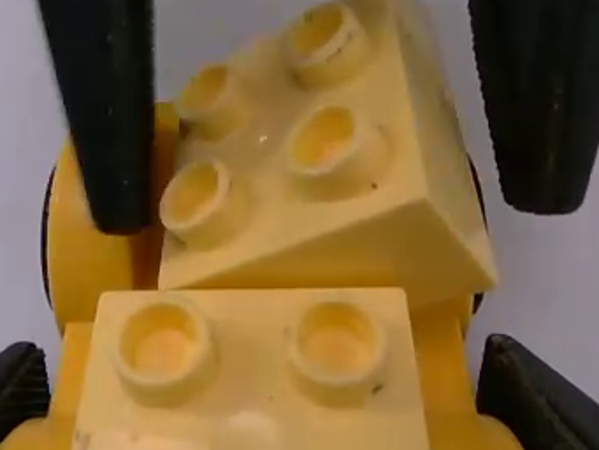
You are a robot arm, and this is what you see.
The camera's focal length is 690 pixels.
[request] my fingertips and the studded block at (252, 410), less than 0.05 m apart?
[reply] Yes.
